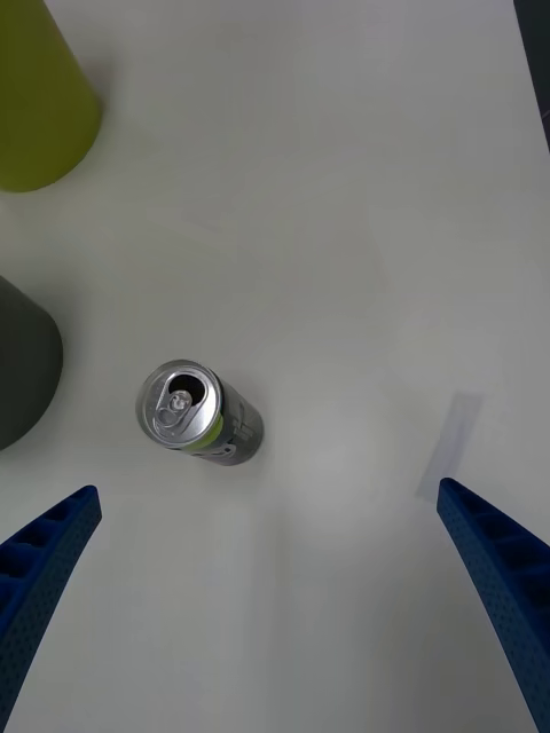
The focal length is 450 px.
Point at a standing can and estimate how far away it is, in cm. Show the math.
Location: (195, 412)
Endpoints: (188, 454), (215, 374)
Apparent span = sqrt((215 - 188)^2 + (454 - 374)^2) = 84 px
Physical span ≈ 4.9 cm
Depth = focal length * physical span / apparent span = 450 * 4.9 / 84 = 26.2 cm
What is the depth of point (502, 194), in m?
0.363
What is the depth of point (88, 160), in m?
0.473
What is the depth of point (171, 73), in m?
0.485
